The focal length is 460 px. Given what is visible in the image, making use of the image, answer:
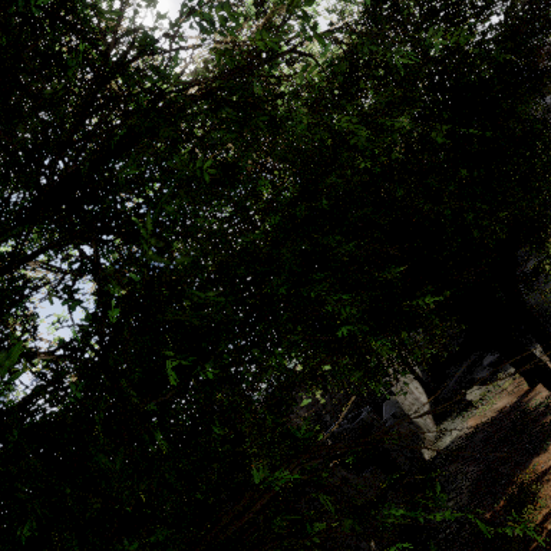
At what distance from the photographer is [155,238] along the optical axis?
0.75 meters

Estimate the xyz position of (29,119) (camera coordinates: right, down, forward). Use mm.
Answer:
(-841, -529, 1717)

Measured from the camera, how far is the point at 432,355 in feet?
88.6

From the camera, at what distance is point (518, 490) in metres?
9.89

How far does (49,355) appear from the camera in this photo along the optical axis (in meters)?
1.79

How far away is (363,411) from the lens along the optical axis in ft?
52.1

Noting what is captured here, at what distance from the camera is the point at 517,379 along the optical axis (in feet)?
57.1

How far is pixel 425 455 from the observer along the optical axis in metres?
17.1

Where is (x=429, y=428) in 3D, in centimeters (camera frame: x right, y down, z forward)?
(691, 686, 1953)

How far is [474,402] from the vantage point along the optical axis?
1880cm

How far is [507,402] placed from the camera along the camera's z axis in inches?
628
